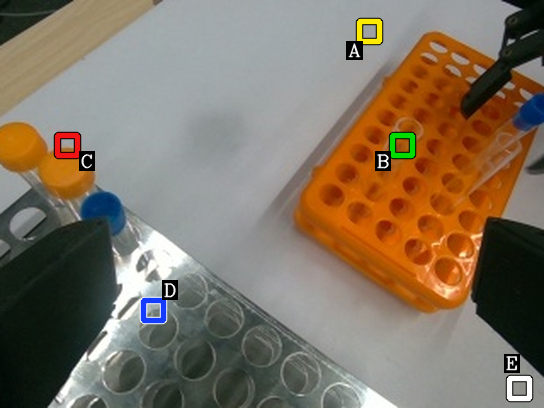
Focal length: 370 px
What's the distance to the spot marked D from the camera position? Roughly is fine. 184 mm
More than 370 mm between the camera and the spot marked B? no
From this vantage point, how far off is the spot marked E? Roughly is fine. 262 mm
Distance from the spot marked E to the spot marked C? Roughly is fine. 392 mm
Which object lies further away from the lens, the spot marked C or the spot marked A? the spot marked A
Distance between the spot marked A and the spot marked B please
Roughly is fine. 269 mm
